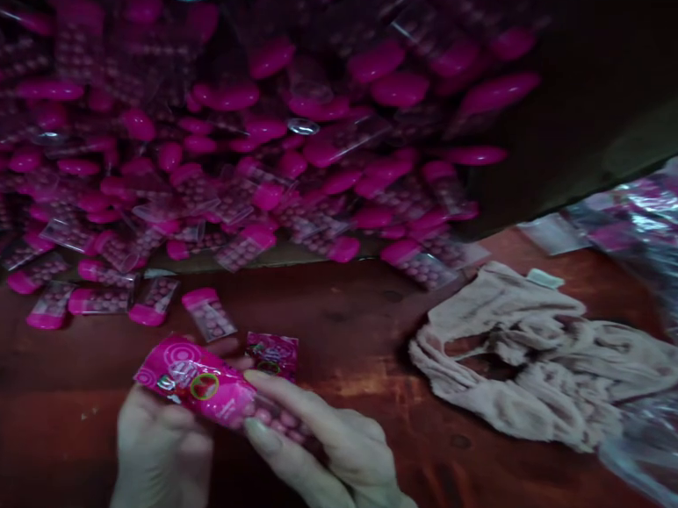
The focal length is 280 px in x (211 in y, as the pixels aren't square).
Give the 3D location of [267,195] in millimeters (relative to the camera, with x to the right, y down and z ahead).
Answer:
(-64, -76, 268)

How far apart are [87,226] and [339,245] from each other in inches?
11.89

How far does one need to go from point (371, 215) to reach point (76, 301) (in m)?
0.338

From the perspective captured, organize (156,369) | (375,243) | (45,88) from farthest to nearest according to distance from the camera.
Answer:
1. (375,243)
2. (45,88)
3. (156,369)

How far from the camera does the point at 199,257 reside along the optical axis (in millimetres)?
285

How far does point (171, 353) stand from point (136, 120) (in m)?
0.272

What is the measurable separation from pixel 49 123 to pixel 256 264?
0.266 metres

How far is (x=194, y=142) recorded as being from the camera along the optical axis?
0.260 m

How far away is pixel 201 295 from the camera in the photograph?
0.870 ft

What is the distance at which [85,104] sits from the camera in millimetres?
203

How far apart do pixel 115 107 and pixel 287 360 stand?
37.0 cm

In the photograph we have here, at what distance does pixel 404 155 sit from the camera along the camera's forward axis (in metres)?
0.309

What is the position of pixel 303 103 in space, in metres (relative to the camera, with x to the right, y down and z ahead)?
(-0.028, -0.166, 0.243)

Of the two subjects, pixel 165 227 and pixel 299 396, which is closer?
pixel 299 396

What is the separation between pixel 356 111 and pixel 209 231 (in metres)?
0.208

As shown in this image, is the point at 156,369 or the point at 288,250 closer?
the point at 156,369

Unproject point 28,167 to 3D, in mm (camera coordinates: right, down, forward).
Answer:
(-285, -117, 178)

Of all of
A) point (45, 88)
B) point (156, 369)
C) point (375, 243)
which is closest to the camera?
point (156, 369)

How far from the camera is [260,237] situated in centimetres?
28.3

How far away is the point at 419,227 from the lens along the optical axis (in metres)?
0.344

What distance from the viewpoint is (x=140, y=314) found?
23.6 cm

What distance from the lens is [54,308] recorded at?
210 mm
